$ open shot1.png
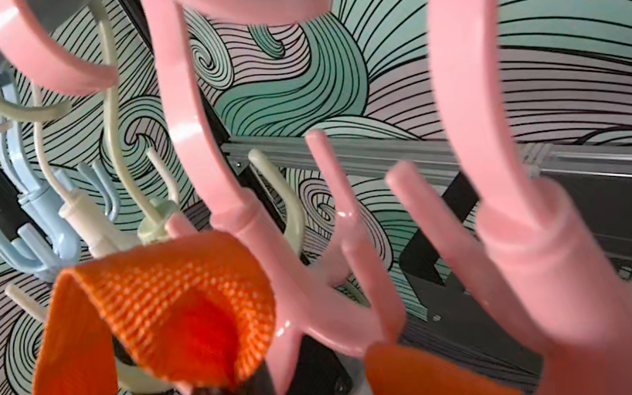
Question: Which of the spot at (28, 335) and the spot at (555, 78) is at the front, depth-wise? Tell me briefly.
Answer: Closer: the spot at (555, 78)

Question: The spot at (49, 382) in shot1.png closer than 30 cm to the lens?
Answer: Yes.

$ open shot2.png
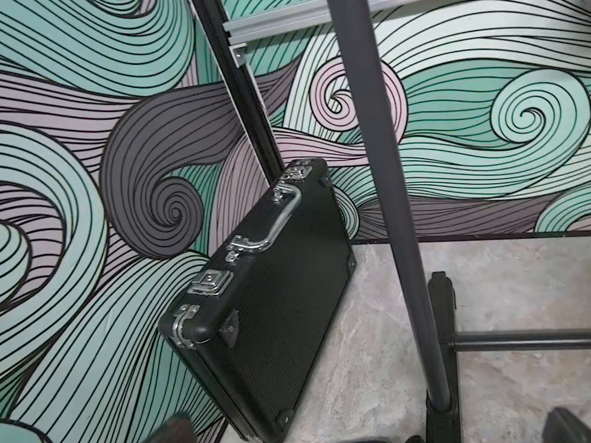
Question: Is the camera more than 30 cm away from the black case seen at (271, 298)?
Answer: Yes.

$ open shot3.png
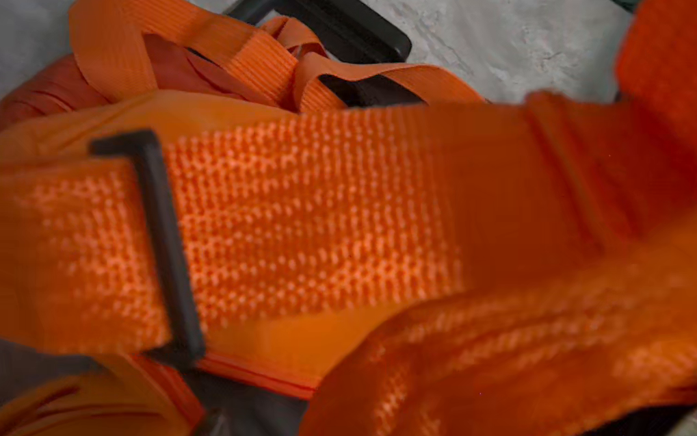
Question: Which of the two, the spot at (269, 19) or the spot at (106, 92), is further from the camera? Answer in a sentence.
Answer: The farther one is the spot at (269, 19).

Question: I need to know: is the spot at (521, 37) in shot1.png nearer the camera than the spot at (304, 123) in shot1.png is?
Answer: Yes.

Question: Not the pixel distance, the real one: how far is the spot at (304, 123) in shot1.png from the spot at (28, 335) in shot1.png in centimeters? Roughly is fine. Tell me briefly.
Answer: 49 cm

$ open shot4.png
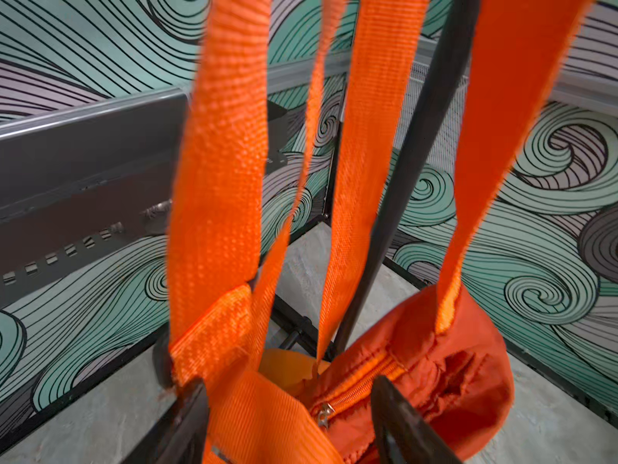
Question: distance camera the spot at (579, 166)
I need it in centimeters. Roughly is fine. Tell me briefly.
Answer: About 43 cm.

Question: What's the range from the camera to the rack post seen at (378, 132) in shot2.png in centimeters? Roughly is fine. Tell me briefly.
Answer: 23 cm, roughly.

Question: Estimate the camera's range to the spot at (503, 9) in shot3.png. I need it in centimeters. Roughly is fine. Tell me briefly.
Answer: Roughly 46 cm.

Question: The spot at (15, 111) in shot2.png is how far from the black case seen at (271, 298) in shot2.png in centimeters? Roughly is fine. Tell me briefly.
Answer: ~28 cm

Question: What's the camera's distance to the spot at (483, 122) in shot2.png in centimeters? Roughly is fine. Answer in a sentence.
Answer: That's 53 cm.

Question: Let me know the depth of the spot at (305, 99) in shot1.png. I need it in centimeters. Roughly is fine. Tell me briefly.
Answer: 67 cm from the camera.

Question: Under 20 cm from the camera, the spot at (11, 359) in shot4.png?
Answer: No.

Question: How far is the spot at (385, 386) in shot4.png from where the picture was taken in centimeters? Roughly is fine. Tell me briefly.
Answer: 8 cm from the camera.

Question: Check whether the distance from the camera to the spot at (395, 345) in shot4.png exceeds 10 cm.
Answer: Yes.

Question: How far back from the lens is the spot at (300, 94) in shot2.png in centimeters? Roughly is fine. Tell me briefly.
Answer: Maybe 62 cm.

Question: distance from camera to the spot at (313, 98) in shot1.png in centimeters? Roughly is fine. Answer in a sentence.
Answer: The camera is 65 cm from the spot at (313, 98) in shot1.png.

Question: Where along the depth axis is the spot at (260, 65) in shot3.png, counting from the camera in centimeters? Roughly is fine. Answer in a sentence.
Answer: It's about 32 cm away.

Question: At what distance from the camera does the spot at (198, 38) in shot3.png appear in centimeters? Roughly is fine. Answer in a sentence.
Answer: It's roughly 32 cm from the lens.

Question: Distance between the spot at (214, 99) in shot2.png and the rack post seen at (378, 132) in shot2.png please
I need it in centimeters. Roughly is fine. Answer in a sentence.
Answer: I get 43 cm.

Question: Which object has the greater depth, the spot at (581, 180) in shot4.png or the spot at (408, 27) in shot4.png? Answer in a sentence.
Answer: The spot at (581, 180) in shot4.png is the farther one.

